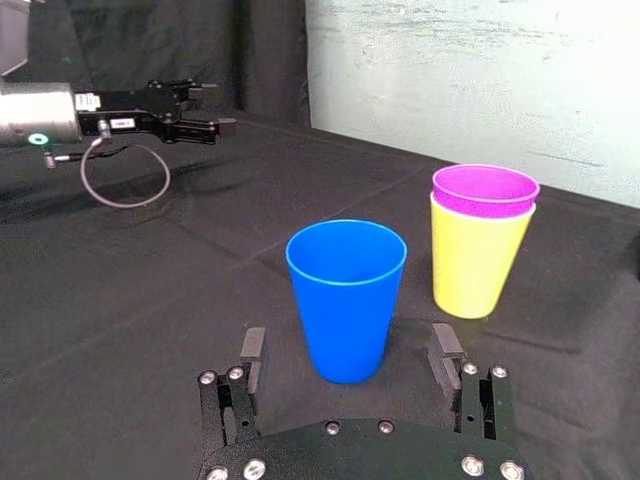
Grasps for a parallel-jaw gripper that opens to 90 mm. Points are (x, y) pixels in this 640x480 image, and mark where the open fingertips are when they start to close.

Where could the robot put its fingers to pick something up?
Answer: [[271, 291], [421, 291]]

